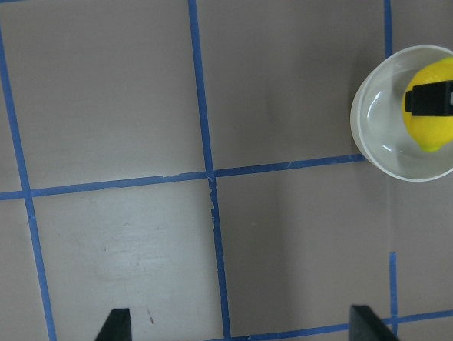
Shift the hand to face the lemon: how much over and up or down (cm)? Leave out the unit. Use signs: + is right and up.
[22.6, 8.9]
does the gripper need to shift right to line up with the bowl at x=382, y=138
True or false?
True.
What's the z-distance of the lemon from the camera (cm)? Leave out the unit.
38.3
